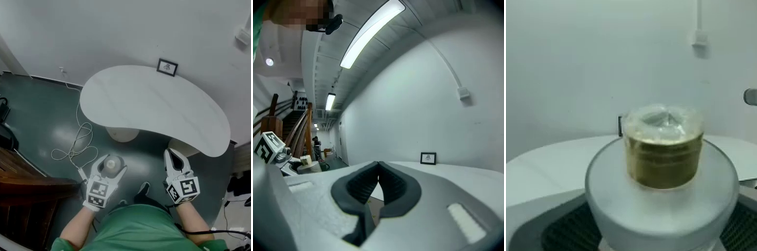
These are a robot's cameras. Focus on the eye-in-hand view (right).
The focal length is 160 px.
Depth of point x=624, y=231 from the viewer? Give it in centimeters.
Around 5.5 cm
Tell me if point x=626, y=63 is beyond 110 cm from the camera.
No
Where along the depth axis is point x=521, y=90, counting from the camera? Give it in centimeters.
Around 85.0 cm
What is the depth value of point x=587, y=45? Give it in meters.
Around 0.817 m
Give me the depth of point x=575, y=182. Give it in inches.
Around 21.2 in
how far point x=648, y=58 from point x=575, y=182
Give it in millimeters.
Around 725 mm
